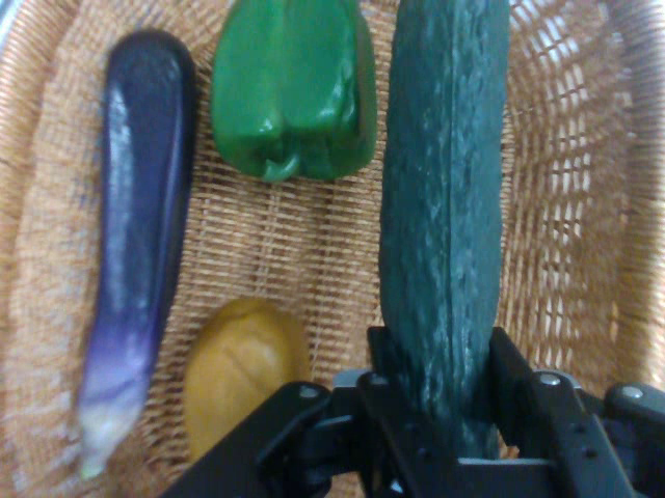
**i need the depth for the spot at (58, 394)
Round it. Tell me briefly.**
Roughly 28 centimeters from the viewpoint.

**i need the depth for the spot at (62, 135)
Round it. Tell me briefly.**
Roughly 28 centimeters from the viewpoint.

**i need the depth for the spot at (554, 37)
Round it. Tell me briefly.**
Roughly 29 centimeters from the viewpoint.

